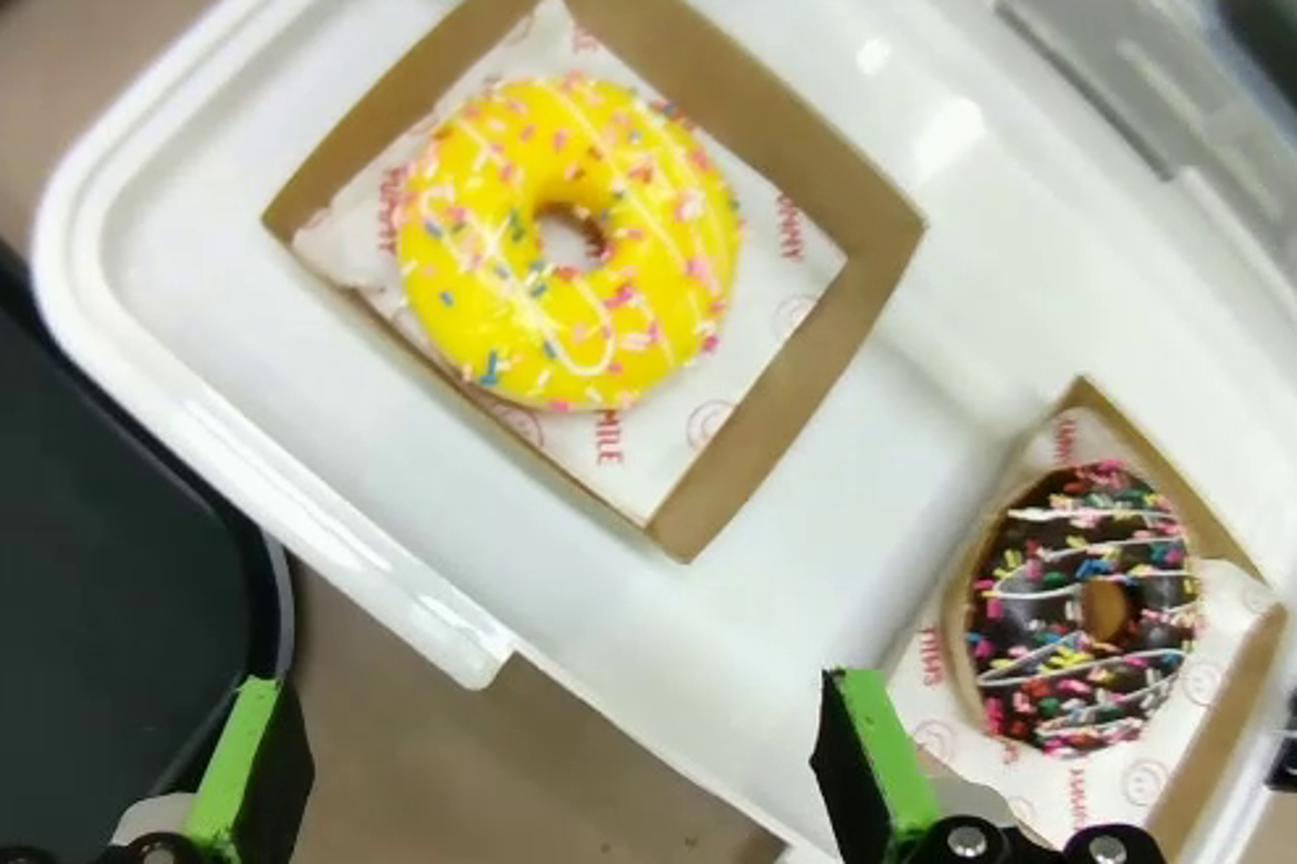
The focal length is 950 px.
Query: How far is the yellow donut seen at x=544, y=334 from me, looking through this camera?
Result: The depth is 23.4 cm.
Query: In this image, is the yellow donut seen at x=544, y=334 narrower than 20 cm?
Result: Yes
